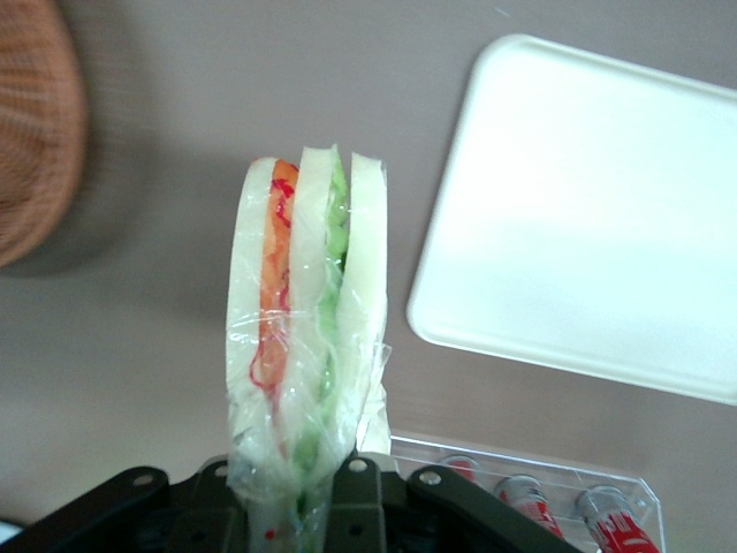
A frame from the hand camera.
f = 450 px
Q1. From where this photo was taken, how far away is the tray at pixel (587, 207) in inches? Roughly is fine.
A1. Around 15in.

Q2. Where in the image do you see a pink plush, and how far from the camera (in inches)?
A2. I can't see the pink plush here.

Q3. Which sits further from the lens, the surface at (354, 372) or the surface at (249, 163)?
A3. The surface at (249, 163), by depth.

